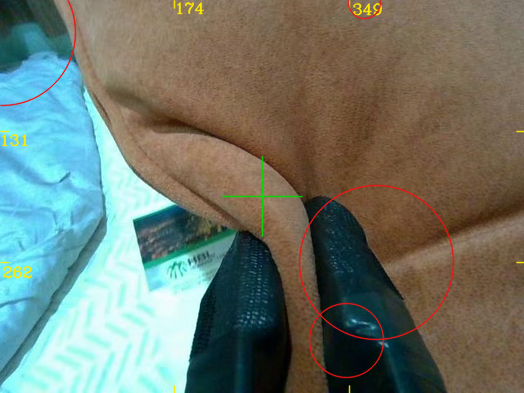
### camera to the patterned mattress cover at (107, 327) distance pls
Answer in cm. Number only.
35.9

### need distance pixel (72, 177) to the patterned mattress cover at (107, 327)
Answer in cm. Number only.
26.3

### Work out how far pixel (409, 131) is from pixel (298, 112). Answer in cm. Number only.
3.3

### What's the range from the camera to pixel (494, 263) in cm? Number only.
9.2

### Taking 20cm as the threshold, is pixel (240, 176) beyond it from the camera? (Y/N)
N

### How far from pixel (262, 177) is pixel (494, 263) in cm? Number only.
7.1

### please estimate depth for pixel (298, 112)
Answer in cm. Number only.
9.2

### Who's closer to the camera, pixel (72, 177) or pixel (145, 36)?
pixel (145, 36)

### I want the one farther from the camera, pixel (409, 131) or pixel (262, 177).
pixel (409, 131)

